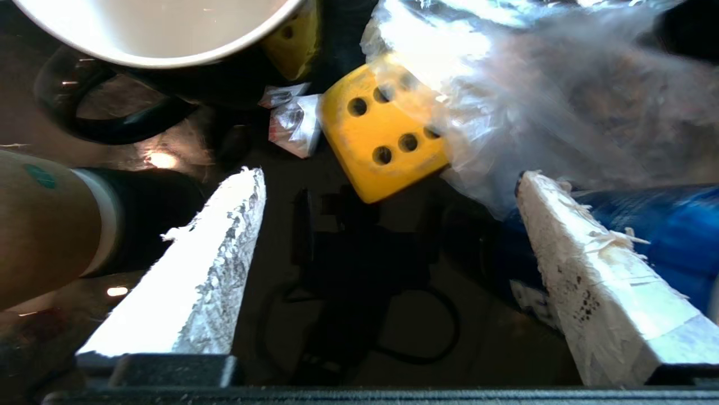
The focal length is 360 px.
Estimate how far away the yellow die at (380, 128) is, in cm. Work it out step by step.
True span ≈ 3.5 cm
Edges: (335, 155), (408, 113)
Apparent span = √((408 − 335)² + (155 − 113)²) = 84 px
Depth = focal length × true span ÷ apparent span = 360 × 3.5 ÷ 84 = 15.0 cm
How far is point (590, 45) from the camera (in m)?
0.156
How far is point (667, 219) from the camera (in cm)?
10.5
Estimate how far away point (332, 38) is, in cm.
19.7
